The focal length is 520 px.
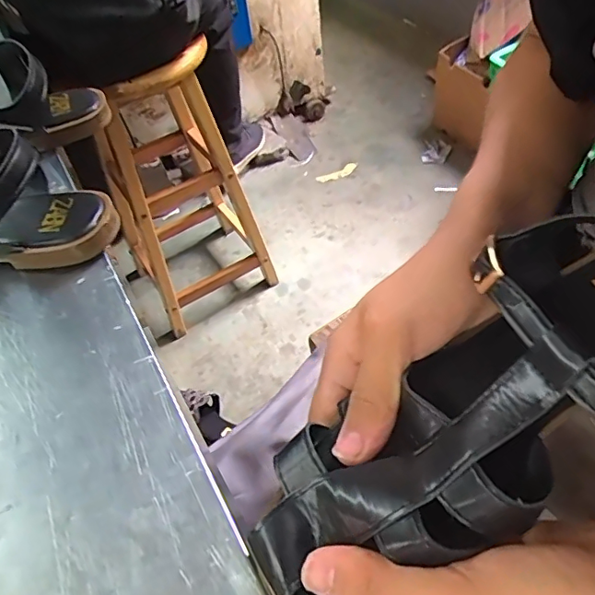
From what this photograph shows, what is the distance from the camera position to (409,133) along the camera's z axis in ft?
5.70

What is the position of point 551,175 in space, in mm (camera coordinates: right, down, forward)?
(159, -76, 327)

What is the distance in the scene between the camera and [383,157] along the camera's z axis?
5.436 feet

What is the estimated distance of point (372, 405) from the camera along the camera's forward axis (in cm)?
24.0

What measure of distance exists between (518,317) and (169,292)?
3.453 ft

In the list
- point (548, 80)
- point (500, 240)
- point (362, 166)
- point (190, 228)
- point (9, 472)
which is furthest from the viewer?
point (362, 166)

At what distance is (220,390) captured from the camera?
1.16 metres

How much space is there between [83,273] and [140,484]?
16.1 cm

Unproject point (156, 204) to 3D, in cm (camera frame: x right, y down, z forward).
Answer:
(-29.1, -19.2, 107.5)

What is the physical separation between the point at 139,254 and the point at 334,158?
69.0 centimetres

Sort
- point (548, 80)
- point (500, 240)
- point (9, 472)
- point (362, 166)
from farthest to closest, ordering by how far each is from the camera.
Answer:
1. point (362, 166)
2. point (548, 80)
3. point (9, 472)
4. point (500, 240)

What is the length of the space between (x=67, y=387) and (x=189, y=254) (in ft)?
3.85

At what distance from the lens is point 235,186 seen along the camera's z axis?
1.13m

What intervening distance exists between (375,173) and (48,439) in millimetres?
1441

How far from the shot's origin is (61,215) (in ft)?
1.19

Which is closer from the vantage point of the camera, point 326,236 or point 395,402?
point 395,402

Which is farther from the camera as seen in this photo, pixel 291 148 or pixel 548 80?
pixel 291 148

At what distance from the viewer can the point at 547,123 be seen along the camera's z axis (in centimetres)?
34.1

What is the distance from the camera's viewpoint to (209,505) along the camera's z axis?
24.9 centimetres

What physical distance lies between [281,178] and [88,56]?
37.31 inches

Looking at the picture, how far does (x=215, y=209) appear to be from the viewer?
1444 mm

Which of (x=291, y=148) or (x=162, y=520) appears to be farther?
(x=291, y=148)

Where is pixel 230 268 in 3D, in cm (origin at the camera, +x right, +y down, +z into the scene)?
(-16.0, -7.0, 125.3)
